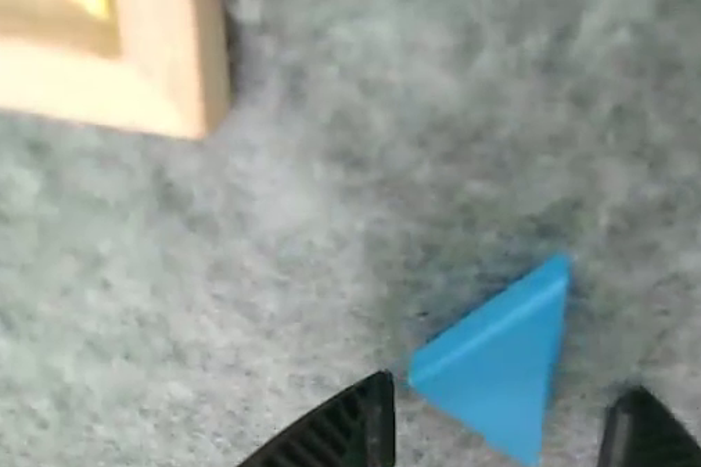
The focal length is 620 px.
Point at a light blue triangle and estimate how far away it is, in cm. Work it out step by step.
Position in the image: (500, 359)
Opposite edges: (436, 336), (558, 361)
Span in the image = sqrt((558 - 436)^2 + (361 - 336)^2) = 125 px
Actual span ≈ 2.1 cm
Depth = focal length * actual span / span in the image = 620 * 2.1 / 125 = 10.4 cm
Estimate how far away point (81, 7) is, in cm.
7.7
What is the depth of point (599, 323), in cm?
10.6
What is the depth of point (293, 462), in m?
0.099
